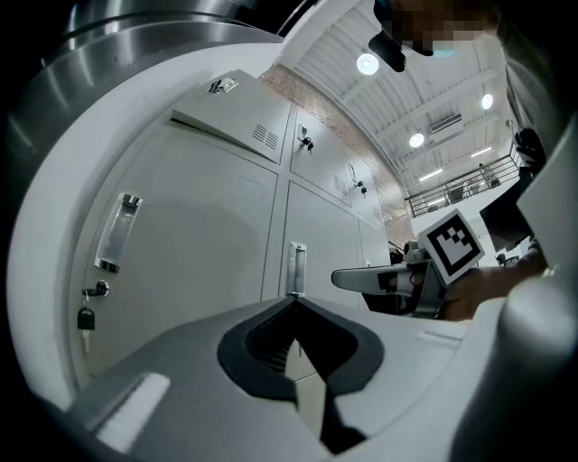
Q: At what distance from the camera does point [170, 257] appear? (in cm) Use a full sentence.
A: The camera is separated from point [170, 257] by 14.1 centimeters.
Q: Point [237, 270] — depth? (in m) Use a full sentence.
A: From the viewpoint of this photo, point [237, 270] is 0.189 meters away.
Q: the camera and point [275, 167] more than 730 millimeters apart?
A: No.
